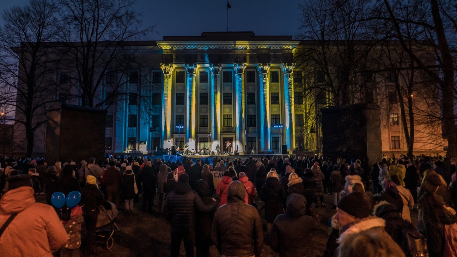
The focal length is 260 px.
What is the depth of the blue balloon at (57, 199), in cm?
528.9
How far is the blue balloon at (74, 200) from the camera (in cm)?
523.8
